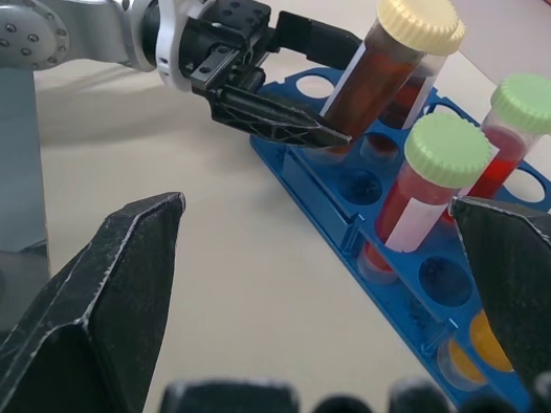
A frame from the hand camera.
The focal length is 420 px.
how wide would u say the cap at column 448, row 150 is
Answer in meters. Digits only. 0.032
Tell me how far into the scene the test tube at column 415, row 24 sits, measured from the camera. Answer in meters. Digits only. 0.186
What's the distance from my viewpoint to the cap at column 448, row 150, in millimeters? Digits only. 166
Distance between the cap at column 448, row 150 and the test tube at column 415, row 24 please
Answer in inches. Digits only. 2.4
